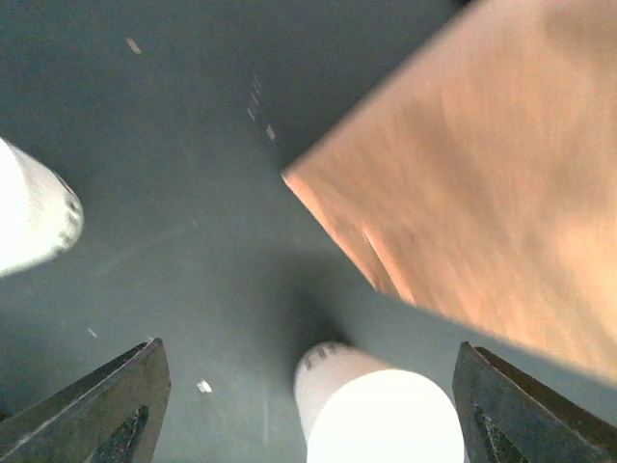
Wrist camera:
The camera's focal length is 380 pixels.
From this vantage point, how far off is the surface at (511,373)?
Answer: About 3 in
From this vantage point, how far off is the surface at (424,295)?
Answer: About 9 in
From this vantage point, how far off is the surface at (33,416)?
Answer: About 2 in
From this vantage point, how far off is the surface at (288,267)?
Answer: About 12 in
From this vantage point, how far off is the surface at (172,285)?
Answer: About 11 in
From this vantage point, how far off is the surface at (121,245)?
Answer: About 11 in
